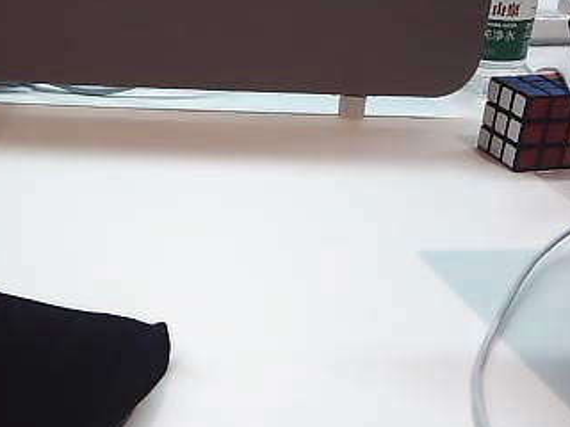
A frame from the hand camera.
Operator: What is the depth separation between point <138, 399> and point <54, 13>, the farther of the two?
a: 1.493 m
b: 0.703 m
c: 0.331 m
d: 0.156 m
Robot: c: 0.331 m
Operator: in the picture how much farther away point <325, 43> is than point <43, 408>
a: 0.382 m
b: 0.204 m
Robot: a: 0.382 m
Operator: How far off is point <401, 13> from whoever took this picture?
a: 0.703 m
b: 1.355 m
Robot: a: 0.703 m
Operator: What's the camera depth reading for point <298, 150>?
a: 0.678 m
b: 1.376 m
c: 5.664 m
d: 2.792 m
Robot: a: 0.678 m
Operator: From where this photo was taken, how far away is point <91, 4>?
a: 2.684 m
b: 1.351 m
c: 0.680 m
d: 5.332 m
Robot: c: 0.680 m
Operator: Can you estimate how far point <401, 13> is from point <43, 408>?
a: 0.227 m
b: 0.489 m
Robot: b: 0.489 m
